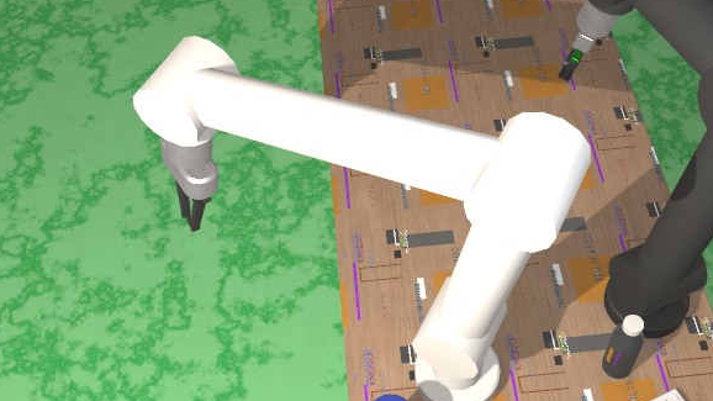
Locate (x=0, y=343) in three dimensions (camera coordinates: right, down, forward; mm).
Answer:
(-946, 380, 2294)

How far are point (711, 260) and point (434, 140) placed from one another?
159.5cm

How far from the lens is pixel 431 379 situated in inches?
54.37

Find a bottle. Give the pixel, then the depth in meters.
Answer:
(623,347), 1.318 meters

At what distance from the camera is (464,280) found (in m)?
1.10

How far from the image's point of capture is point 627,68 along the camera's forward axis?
2.74m

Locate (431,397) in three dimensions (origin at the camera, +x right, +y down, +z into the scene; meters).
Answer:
(0.119, 0.314, 1.365)

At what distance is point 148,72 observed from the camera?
2873 millimetres

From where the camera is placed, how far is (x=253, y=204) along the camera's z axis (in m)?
2.52

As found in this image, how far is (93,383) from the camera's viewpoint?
2.21 metres

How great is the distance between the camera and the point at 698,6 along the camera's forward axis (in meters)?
1.06

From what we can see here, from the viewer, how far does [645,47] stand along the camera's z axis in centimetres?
279.0
